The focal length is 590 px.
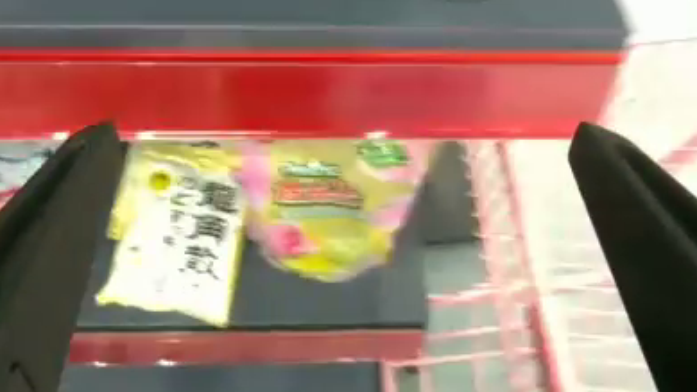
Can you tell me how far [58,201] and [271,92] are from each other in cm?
15.1

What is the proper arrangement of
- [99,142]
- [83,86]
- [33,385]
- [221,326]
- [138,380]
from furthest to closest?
[138,380] > [221,326] > [83,86] > [99,142] > [33,385]

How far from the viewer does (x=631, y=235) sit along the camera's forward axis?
10.5 cm

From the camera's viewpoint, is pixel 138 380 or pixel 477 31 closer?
pixel 477 31

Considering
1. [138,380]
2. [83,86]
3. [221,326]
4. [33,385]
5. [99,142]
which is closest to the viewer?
[33,385]

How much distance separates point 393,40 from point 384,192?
278 millimetres

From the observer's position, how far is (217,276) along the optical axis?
0.589 metres

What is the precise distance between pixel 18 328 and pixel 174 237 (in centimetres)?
53.7

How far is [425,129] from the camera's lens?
0.253 metres

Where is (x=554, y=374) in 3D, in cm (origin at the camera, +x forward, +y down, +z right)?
(38.4, 11.0, 12.6)

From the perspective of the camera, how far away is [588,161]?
12.0 centimetres

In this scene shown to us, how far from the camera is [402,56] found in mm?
234

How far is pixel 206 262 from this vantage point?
0.591 meters

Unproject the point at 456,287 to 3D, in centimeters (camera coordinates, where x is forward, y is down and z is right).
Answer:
(118.3, 17.6, 20.5)

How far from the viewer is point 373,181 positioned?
49.5 centimetres

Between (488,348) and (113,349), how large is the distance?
72.0cm

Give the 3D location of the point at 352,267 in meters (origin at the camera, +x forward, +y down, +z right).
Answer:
(0.601, 0.071, 0.002)

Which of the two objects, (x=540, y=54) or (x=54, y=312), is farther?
(x=540, y=54)

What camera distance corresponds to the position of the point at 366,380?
958 millimetres

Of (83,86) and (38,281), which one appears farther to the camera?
(83,86)

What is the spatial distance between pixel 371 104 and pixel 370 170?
9.74 inches

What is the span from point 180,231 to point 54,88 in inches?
15.29

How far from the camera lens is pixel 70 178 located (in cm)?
9.7
